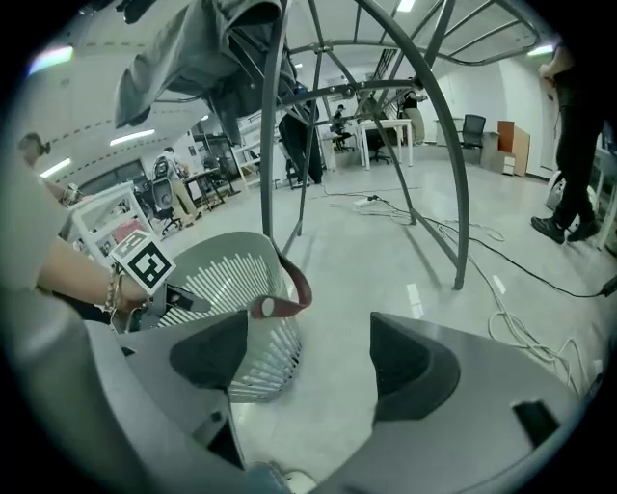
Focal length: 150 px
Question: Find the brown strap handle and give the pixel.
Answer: x=286, y=308

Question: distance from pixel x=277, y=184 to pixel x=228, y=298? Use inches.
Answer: About 98.7 in apart.

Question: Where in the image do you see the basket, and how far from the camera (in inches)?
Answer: x=232, y=290, 15.7 in

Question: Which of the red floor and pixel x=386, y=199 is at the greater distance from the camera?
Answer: The camera can't see the red floor from here.

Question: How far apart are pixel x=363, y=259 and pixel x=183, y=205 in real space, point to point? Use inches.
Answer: Around 123.7 in.

